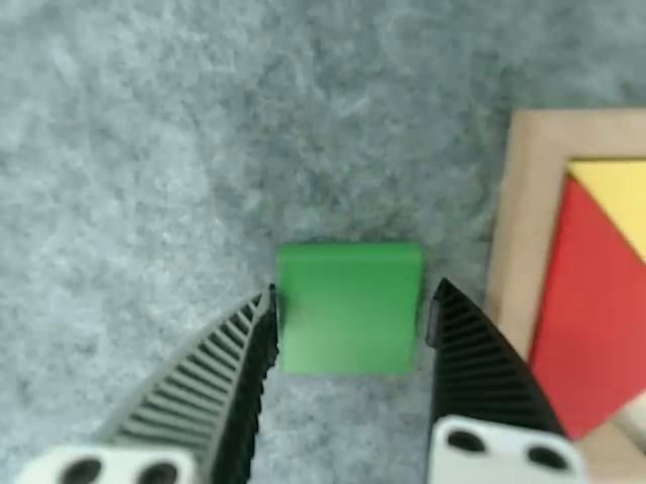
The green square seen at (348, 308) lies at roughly 117 mm from the camera.
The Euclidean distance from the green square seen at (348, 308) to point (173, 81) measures 69 mm.
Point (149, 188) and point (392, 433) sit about 105 mm from each other.
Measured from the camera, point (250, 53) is 102 mm away.
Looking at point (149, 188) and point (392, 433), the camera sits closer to point (149, 188).
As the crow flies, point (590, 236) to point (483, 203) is 26 mm.
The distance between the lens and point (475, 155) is 112 mm.
